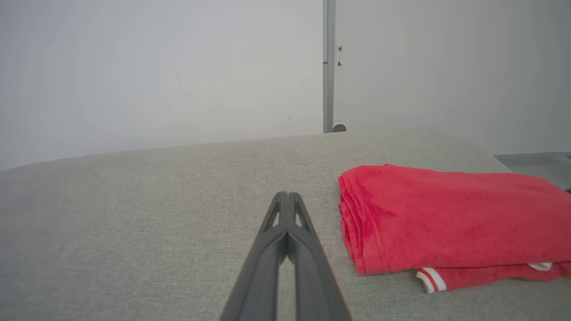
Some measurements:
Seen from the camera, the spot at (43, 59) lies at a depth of 55 cm.
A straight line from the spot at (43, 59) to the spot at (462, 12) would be 112 cm long.
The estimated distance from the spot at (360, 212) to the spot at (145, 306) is 22 cm.
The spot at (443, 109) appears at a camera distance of 69 cm.
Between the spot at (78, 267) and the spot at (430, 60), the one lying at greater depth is the spot at (430, 60).
